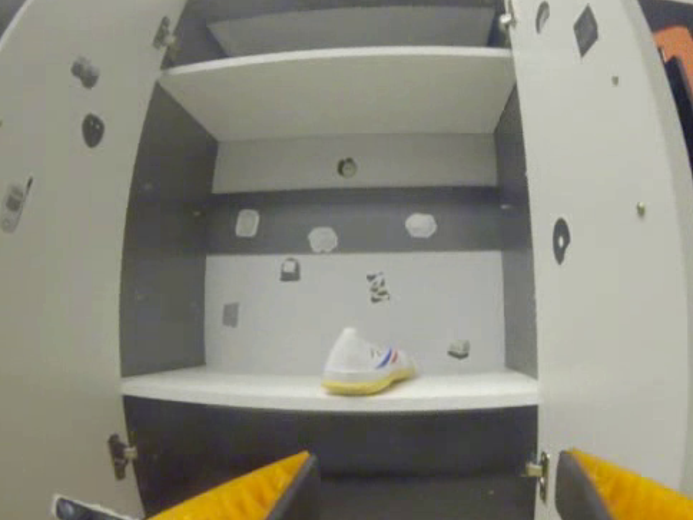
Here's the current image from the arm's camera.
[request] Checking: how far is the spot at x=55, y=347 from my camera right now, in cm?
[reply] 37.1 centimeters.
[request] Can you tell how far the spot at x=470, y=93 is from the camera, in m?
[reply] 0.621 meters.
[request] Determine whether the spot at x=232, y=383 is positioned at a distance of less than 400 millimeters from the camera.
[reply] No.
